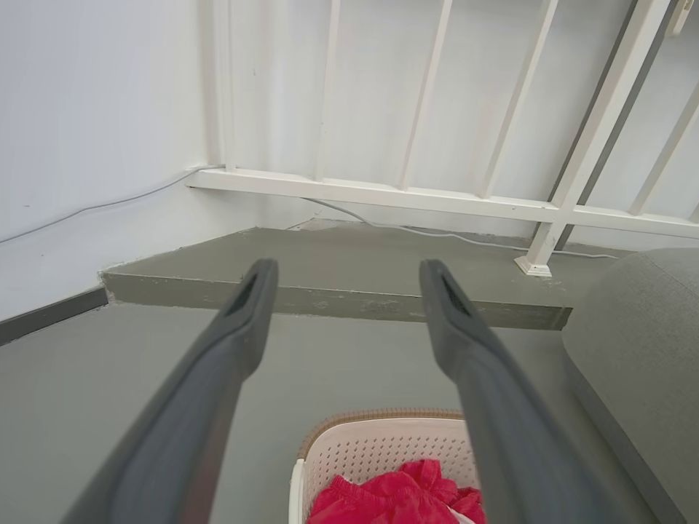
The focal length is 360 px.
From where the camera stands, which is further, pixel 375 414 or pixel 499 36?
pixel 499 36

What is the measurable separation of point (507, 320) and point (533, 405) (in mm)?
845

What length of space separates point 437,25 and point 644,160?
774mm

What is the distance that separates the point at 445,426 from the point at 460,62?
831 mm

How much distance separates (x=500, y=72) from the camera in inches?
35.12

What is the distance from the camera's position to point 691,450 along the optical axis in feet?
1.413

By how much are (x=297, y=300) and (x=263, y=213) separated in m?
0.301

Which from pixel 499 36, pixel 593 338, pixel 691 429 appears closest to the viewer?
pixel 691 429

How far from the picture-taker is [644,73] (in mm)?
789

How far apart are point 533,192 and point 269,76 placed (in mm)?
817

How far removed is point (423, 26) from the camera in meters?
0.823

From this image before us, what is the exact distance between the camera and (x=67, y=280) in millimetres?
640

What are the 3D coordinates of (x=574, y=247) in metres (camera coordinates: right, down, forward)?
(0.683, -0.044, 1.092)

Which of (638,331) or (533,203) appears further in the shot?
(533,203)

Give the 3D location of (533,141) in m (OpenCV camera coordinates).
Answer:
(0.511, -0.337, 0.987)

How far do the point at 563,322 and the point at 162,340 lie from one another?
879mm

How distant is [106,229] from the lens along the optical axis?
65.0 centimetres

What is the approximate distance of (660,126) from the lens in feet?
3.046

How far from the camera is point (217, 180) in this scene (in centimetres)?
73.3

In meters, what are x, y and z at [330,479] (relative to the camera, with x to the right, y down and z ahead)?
(-0.026, 0.297, 0.487)

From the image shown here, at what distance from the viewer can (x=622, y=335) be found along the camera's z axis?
1.790 feet

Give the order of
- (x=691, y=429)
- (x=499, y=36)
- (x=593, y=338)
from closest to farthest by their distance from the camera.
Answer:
(x=691, y=429)
(x=593, y=338)
(x=499, y=36)

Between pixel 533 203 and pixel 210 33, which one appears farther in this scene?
pixel 533 203
